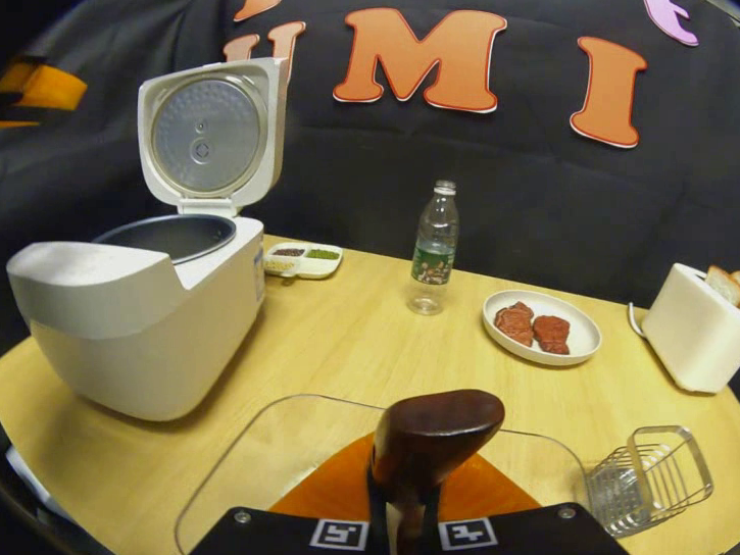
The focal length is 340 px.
(1) Depth to the surface at [538, 438], please. (Unit: centimeters)
Solution: 27.0 cm
(2) Depth to the surface at [308, 439], please. (Unit: centimeters)
Solution: 27.1 cm
(3) Depth to the surface at [461, 375], please. (Unit: centimeters)
Solution: 37.8 cm
(4) Depth to the surface at [334, 196], please. (Unit: centimeters)
Solution: 74.0 cm
